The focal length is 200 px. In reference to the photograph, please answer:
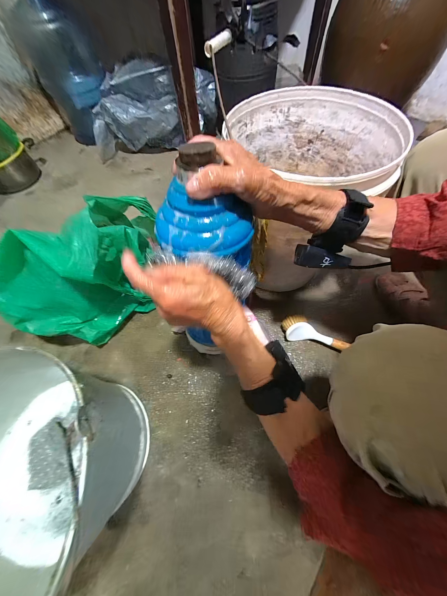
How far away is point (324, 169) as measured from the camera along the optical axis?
1.505 feet

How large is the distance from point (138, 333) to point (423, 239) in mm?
548

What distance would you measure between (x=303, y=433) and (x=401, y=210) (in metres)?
0.259

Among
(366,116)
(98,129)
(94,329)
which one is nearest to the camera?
(366,116)

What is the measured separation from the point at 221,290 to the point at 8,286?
0.448m

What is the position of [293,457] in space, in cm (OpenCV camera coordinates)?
(6.7, 15.1, 18.6)

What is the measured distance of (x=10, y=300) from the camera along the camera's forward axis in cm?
39.4

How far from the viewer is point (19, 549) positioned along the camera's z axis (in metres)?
0.285

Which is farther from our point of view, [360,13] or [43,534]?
[360,13]

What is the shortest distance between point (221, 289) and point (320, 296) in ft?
1.361

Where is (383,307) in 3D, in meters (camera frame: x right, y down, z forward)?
(0.392, 0.023, 0.482)

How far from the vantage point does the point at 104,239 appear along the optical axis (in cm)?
36.7

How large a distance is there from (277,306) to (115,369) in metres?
0.438

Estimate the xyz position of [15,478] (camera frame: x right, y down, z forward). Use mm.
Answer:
(-347, 300, 327)

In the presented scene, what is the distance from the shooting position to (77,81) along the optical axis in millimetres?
866

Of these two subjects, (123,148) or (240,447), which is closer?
(240,447)

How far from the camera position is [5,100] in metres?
0.874

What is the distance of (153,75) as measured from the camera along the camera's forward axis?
0.784 m

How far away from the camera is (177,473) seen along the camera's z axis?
1.247 feet

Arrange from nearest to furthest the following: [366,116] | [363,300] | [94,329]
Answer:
[366,116]
[94,329]
[363,300]

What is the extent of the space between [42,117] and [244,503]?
5.730ft

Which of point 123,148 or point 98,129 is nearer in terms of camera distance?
point 98,129

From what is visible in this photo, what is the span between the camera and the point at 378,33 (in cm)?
55.2
